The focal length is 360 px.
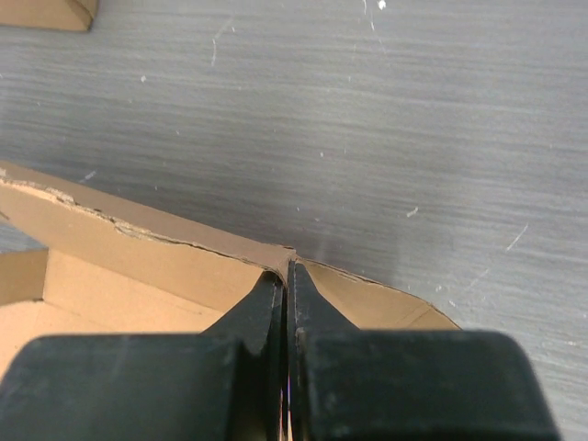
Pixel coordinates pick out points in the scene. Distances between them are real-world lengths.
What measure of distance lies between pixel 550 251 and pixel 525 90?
0.482 ft

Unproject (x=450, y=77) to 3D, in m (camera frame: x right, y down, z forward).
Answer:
(0.153, -0.139, 0.338)

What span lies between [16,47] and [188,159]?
26.4 cm

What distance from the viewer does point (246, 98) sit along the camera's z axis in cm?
36.9

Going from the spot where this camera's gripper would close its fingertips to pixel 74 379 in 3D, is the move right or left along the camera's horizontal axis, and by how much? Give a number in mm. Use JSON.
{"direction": "left", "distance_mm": 17}

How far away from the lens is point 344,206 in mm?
343

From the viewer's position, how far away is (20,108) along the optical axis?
413 mm

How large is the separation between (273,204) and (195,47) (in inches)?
7.59

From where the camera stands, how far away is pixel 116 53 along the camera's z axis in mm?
400

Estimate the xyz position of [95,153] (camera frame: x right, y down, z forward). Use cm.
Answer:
(-21.2, -7.8, 39.2)

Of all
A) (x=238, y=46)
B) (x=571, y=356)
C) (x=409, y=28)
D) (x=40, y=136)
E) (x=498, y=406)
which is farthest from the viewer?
(x=40, y=136)

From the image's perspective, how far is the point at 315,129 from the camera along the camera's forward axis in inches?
13.96

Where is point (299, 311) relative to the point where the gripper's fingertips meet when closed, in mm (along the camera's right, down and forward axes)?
(5, 4, -58)

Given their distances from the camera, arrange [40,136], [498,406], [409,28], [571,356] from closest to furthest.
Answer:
[498,406], [571,356], [409,28], [40,136]

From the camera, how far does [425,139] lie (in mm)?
336

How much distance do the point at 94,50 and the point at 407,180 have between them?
372mm

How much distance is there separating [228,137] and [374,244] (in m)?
0.181

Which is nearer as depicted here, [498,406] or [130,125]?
[498,406]

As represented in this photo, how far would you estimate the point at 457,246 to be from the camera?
1.061 feet

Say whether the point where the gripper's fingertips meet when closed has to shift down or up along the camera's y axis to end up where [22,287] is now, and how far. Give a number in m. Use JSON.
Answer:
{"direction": "down", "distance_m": 0.049}

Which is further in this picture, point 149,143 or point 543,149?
point 149,143

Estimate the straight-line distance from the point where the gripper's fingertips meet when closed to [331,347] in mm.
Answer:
116

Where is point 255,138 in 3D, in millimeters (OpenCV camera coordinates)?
(-33, -87, 364)

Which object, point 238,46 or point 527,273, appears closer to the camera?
point 527,273

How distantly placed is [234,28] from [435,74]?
0.210 metres

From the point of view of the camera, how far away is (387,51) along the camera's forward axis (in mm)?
350

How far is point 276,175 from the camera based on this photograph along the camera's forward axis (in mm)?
357
